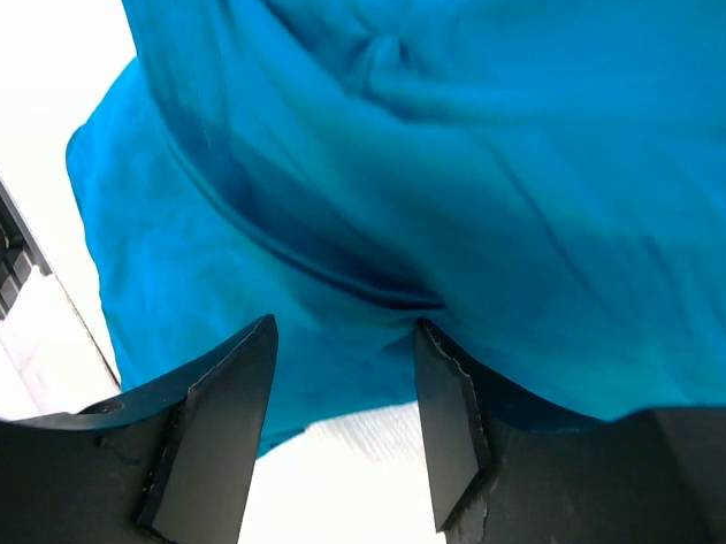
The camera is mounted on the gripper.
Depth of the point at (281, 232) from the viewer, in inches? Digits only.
5.8
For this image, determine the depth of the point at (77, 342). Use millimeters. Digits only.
286
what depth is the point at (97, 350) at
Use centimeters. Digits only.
27.8
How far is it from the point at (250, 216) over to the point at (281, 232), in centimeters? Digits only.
1.1
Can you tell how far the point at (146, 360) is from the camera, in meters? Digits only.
0.201
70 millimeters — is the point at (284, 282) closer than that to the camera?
nope
